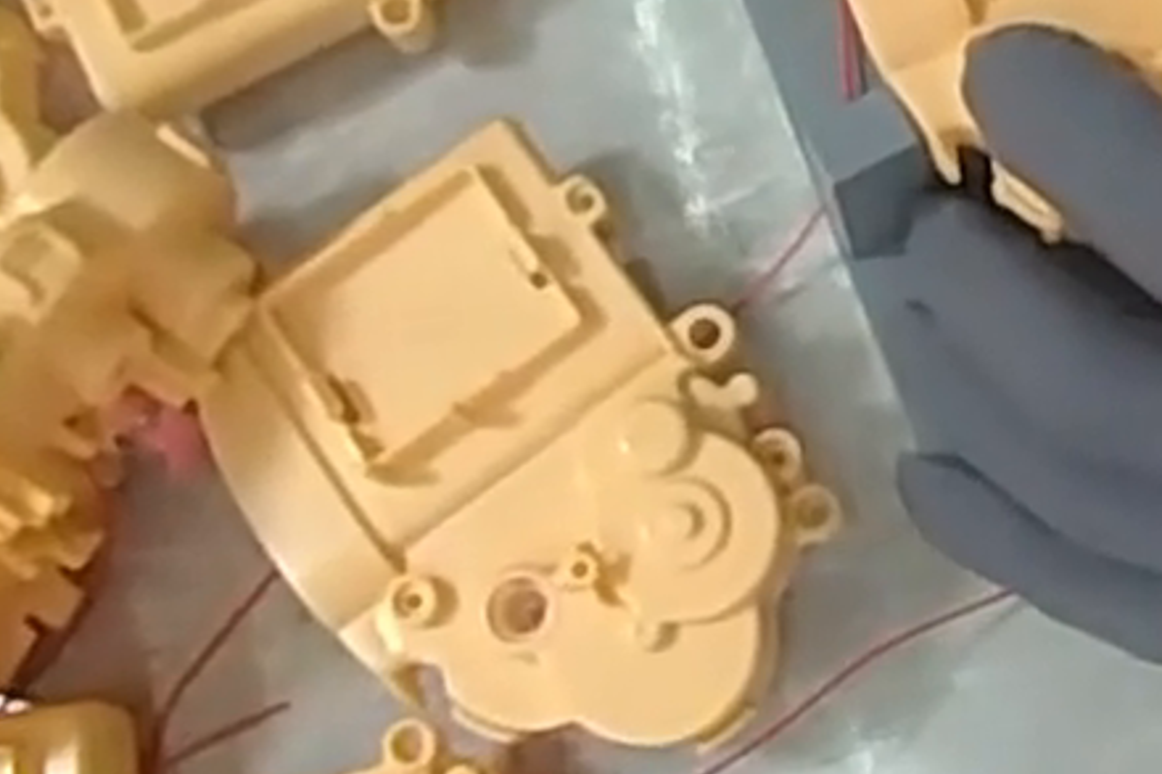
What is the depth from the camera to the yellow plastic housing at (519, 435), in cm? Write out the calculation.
Edge pixels: (297, 265), (749, 714)
Real span across the view ~ 9.9 cm
Span in pixels = sqrt((749 - 297)**2 + (714 - 265)**2) = 637 px
Focal length ~ 1890 px
Depth = focal length * real span / span in pixels = 1890 * 9.9 / 637 = 29.4 cm
